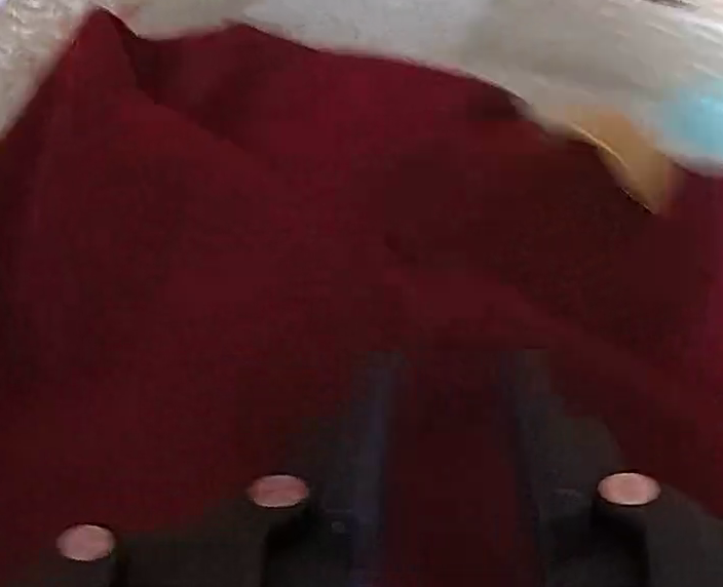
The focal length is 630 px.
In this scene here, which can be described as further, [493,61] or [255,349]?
[493,61]

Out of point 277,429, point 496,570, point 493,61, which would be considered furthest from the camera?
point 493,61

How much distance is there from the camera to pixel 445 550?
0.432ft

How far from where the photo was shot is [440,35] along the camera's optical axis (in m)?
0.250

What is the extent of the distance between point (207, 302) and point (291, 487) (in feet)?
0.304

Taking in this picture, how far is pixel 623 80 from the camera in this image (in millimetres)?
225

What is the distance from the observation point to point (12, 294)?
0.173 metres

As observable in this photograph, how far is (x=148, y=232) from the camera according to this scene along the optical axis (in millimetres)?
177

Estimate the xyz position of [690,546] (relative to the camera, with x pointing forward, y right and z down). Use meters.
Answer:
(0.064, 0.038, 0.032)

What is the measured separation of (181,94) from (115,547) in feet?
0.609

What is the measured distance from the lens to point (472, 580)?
5.02 inches

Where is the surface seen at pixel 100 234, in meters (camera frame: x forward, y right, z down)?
(0.177, -0.078, -0.015)

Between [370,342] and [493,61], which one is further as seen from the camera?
[493,61]

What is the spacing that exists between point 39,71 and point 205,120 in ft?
0.420

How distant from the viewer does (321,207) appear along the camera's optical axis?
185mm

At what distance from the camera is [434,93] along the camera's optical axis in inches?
8.34

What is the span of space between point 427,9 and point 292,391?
0.621 ft

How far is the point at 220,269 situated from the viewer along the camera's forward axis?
17.1 cm

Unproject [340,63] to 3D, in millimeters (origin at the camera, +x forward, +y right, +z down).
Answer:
(226, -9, -86)

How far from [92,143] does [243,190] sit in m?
0.058

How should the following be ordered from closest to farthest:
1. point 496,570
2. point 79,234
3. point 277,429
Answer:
point 496,570, point 277,429, point 79,234

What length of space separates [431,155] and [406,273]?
47 millimetres

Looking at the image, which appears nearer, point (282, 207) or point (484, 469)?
point (484, 469)
